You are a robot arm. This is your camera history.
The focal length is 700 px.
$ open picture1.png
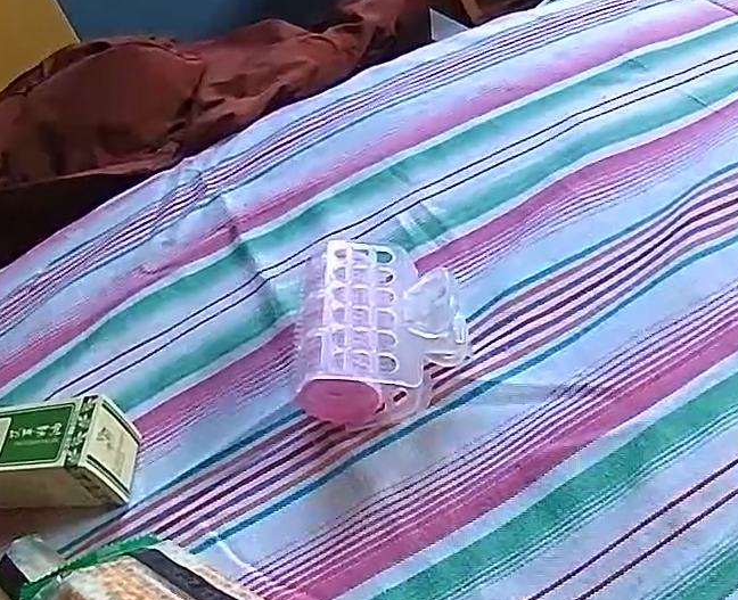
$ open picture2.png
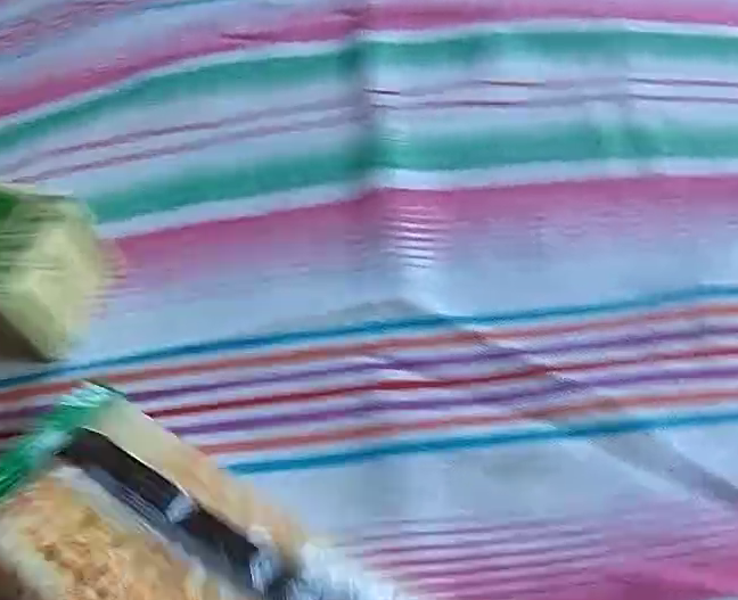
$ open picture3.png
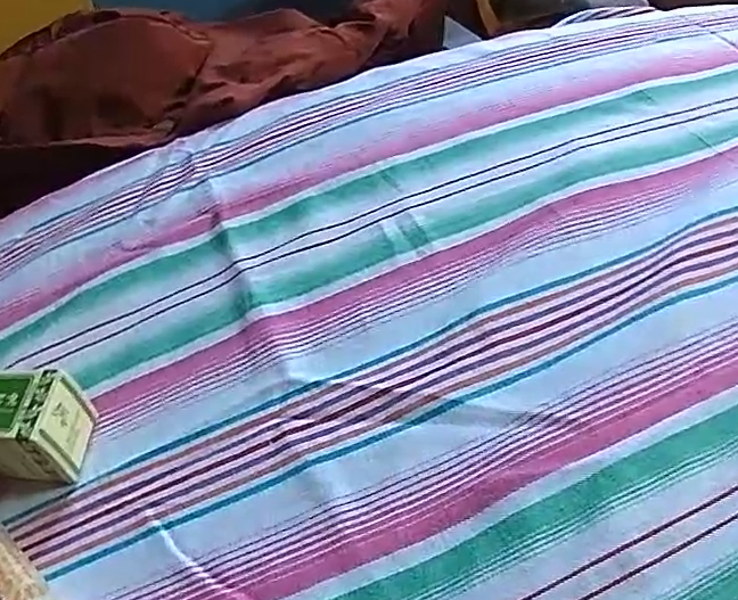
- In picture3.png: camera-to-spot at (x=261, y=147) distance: 14.0 inches.
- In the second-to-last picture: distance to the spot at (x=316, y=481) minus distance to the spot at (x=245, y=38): -3.2 inches.
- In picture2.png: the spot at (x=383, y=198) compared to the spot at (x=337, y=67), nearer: The spot at (x=383, y=198).
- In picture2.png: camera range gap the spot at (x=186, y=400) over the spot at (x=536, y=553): 1.0 inches.
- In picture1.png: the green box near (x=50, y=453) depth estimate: 8.8 inches.
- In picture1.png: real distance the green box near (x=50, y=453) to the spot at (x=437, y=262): 6.4 inches.
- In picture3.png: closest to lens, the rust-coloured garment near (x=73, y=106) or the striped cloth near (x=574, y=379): The striped cloth.
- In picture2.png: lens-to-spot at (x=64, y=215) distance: 6.0 inches.
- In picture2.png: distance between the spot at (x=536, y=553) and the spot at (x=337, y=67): 5.9 inches.
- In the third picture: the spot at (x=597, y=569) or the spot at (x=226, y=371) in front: The spot at (x=597, y=569).
